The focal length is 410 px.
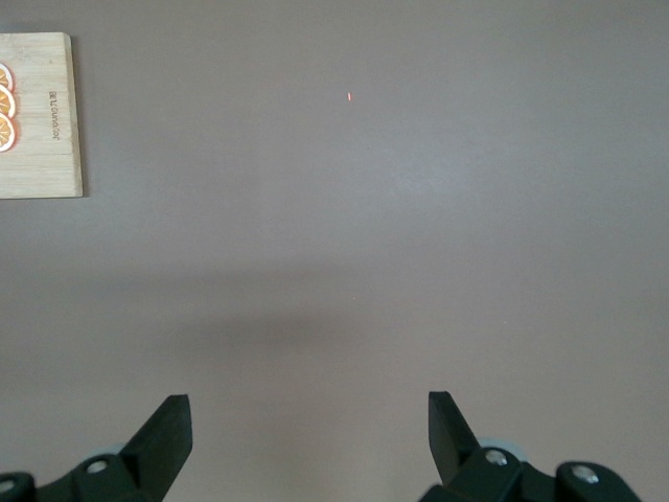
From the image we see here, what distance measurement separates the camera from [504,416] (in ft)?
2.07

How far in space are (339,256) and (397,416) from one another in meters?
0.27

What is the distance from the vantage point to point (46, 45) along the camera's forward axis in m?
0.58

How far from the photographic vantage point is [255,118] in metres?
0.60

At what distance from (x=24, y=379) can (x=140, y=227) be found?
32.5cm

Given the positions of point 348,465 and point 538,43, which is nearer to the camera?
point 538,43

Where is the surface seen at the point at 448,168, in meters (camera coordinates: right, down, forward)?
(0.165, -0.124, 0.596)

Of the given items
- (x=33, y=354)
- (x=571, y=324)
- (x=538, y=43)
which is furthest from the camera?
(x=33, y=354)

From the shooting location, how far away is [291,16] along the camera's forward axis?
0.58 metres

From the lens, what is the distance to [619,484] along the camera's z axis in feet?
0.30

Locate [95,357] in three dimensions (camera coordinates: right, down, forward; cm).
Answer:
(-39.1, 16.9, 64.9)

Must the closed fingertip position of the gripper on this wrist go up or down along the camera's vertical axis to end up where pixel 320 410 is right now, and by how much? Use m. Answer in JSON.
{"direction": "down", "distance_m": 0.192}

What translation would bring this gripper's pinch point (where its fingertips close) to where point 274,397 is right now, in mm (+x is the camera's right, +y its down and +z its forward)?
(-89, 172, 480)

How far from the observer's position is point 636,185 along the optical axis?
58.7 centimetres

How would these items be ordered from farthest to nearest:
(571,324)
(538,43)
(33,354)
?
(33,354)
(571,324)
(538,43)

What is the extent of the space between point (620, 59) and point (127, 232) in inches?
30.37

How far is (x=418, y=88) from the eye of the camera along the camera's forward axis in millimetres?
586

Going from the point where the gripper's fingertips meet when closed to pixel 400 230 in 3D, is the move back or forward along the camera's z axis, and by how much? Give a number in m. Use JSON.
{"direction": "forward", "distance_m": 0.445}

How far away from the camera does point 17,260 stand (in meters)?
0.64

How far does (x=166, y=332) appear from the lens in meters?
0.64

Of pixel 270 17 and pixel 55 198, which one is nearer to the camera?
pixel 270 17

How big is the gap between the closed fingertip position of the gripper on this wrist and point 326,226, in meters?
0.46

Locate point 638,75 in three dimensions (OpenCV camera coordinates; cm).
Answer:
(42.9, -25.2, 57.2)

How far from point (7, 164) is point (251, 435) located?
560 millimetres

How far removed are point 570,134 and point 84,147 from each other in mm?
727

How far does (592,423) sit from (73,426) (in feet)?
2.74

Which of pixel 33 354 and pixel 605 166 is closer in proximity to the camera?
pixel 605 166
